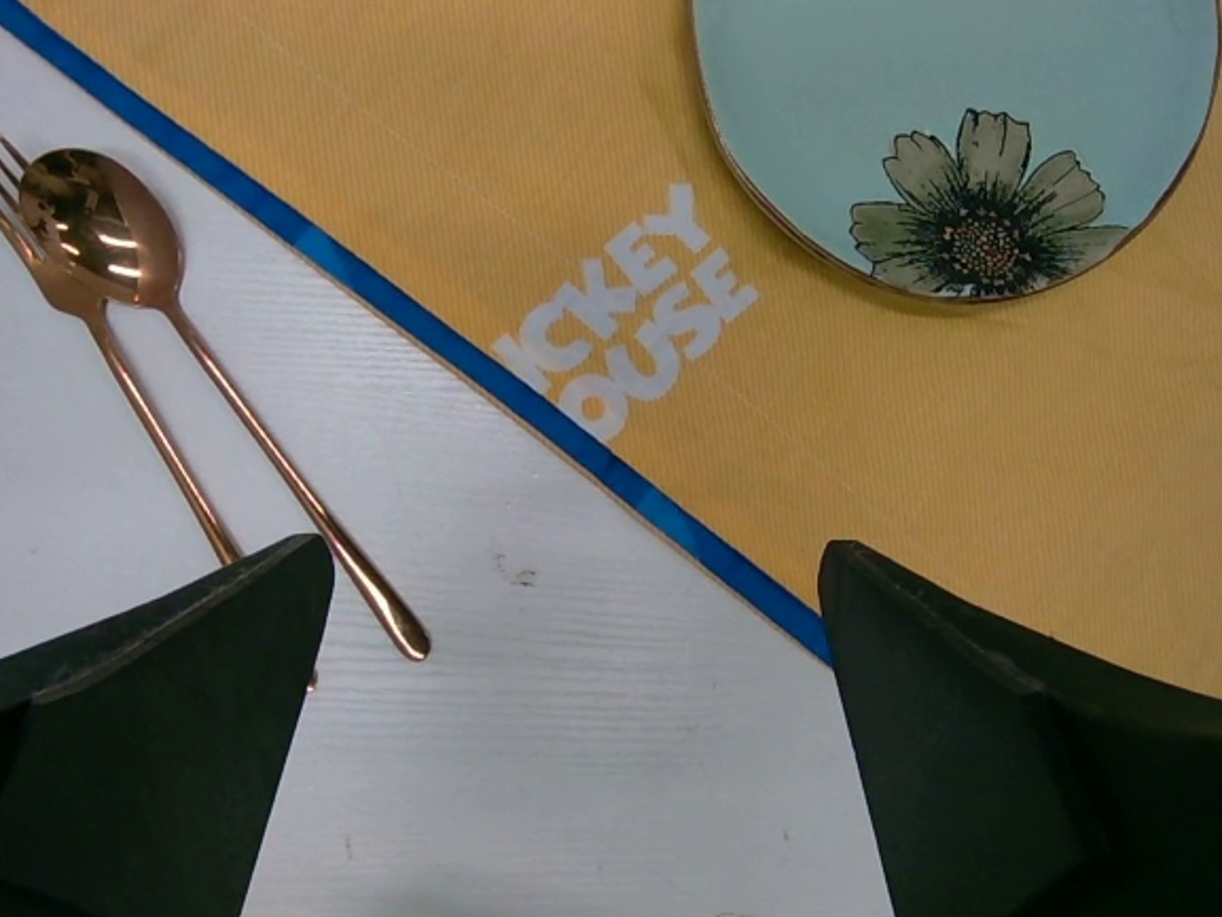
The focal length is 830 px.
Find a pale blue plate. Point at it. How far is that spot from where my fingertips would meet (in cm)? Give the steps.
Where the fingertips would meet: at (574, 554), depth ≈ 14.9 cm
Pale blue plate: at (960, 113), depth ≈ 30.6 cm
Forward = object depth − fingertip depth = 30.6 − 14.9 = 15.7 cm
Right of the fingertips ≈ 13.8 cm
Down from the fingertips ≈ -14.6 cm
Straight-line distance = √(forward² + right² + down²) = √(15.7² + 13.8² + (-14.6)²) = 25.5 cm
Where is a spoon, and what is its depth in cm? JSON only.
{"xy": [98, 223], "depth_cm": 27.0}
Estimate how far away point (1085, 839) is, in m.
0.068
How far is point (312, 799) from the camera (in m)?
0.299
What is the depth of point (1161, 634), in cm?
32.4
